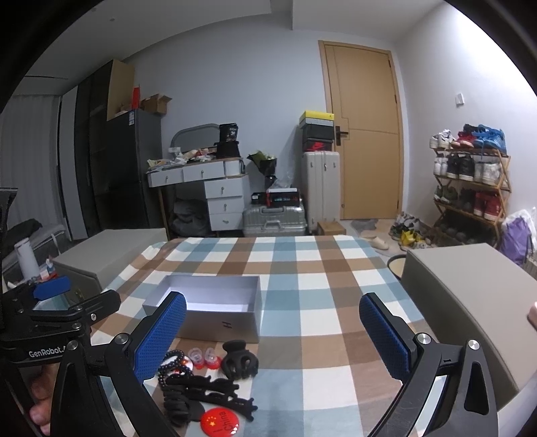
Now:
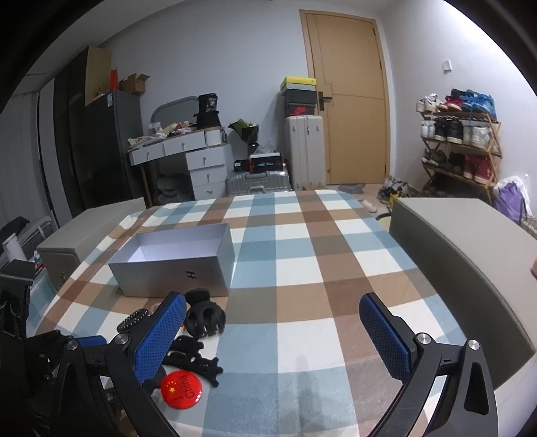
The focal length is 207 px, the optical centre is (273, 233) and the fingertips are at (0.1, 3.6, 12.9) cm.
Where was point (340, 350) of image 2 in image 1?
[354, 392]
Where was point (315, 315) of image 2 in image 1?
[334, 363]
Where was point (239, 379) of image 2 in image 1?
[270, 415]
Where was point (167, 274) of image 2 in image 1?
[204, 322]
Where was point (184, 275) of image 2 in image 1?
[220, 324]
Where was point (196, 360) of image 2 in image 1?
[233, 400]
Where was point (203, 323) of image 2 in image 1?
[240, 369]
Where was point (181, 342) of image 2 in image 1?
[219, 383]
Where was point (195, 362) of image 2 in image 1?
[232, 401]
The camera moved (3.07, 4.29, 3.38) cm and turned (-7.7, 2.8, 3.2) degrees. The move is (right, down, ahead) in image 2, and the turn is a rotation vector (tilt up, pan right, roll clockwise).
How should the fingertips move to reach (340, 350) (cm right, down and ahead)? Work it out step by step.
Match in image 1: (354, 392)
Lens distortion: too large to triangulate
Estimated depth ≈ 17.4 cm
Right of the camera ≈ 6.6 cm
Down from the camera ≈ 11.6 cm
From the fingertips = (right, down, depth) − fingertips = (6.6, 11.6, 17.4) − (0.1, 3.6, 12.9) = (6.5, 8.0, 4.5) cm
Is that point where the fingertips would close? no
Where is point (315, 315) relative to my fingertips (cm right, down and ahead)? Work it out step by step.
Match in image 1: (334, 363)
Lens distortion: too large to triangulate
Estimated depth ≈ 22.0 cm
Right of the camera ≈ 4.8 cm
Down from the camera ≈ 9.3 cm
From the fingertips = (right, down, depth) − fingertips = (4.8, 9.3, 22.0) − (0.1, 3.6, 12.9) = (4.7, 5.7, 9.1) cm
Is that point where the fingertips would close? no
